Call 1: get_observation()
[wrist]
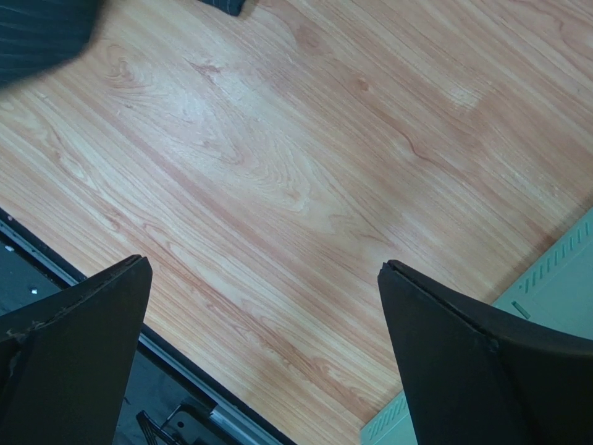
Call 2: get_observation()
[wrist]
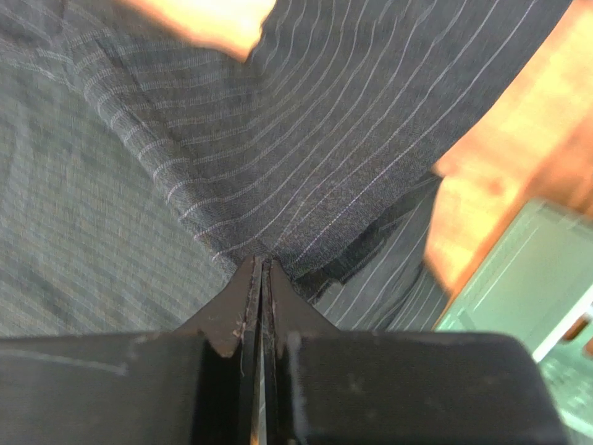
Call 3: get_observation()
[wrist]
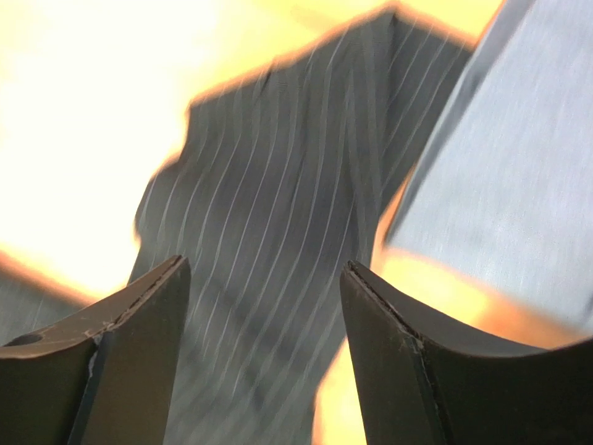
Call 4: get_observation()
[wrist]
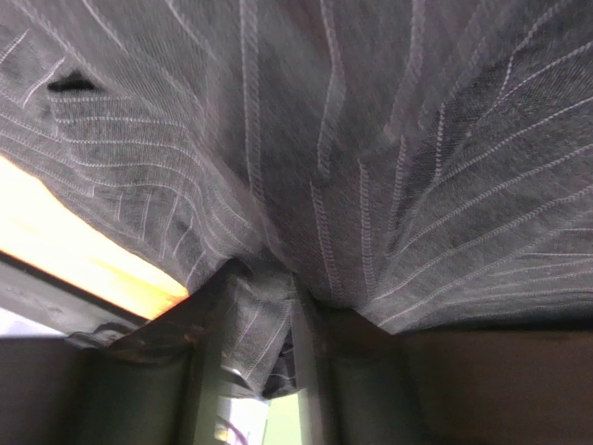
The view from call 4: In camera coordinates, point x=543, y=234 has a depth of fourteen centimetres.
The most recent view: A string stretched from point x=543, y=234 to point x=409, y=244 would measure four centimetres.
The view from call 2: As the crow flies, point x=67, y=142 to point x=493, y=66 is twenty-eight centimetres.
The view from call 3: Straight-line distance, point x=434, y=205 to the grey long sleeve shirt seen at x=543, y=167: six centimetres.
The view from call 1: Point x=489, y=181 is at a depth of twenty-eight centimetres.
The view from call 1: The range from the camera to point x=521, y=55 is twenty-six centimetres.
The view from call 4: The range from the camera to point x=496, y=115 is ten centimetres.
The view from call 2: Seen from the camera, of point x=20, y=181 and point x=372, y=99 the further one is point x=20, y=181.
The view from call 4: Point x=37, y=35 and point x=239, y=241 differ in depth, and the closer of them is point x=37, y=35.
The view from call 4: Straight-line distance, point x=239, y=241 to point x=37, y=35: eight centimetres.
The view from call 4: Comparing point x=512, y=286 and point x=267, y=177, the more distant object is point x=512, y=286.
